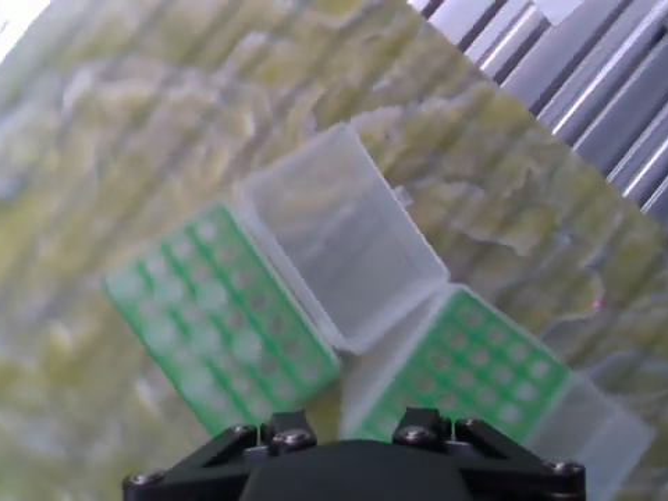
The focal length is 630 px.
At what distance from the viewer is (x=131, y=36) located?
19.75 inches

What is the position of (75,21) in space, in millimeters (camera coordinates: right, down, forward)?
(-200, -178, 500)

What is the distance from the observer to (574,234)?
0.52m

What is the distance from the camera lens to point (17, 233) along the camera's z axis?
0.51m

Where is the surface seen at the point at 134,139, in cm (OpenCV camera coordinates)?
(-15.7, -8.7, 50.5)

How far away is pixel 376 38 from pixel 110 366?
338mm

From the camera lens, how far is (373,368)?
0.45 meters

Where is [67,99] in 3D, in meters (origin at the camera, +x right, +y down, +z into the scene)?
(-0.207, -0.118, 0.503)

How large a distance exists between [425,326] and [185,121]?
0.26 meters

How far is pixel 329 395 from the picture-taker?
1.695 feet

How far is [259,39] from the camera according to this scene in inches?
19.84

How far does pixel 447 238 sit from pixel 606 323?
0.15m

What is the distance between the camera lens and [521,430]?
1.263 ft

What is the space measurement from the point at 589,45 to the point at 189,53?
0.33 meters

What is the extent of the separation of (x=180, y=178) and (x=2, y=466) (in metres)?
0.27

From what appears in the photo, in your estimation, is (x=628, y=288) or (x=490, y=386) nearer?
(x=490, y=386)

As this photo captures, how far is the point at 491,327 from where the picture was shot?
0.38 metres

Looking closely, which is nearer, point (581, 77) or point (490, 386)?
point (490, 386)

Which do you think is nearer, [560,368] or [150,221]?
[560,368]

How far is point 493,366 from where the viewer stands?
384mm

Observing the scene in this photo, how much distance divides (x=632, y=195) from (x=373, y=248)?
0.732ft
